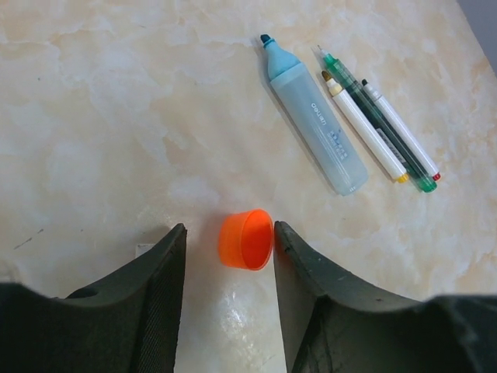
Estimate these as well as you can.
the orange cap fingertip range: 7 millimetres
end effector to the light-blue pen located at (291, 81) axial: 82 millimetres
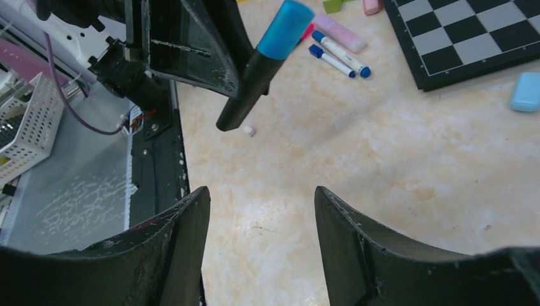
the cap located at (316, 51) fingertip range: 355 millimetres
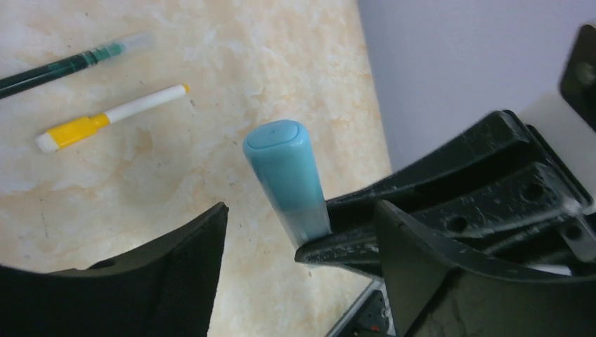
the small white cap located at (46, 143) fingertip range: 163 millimetres
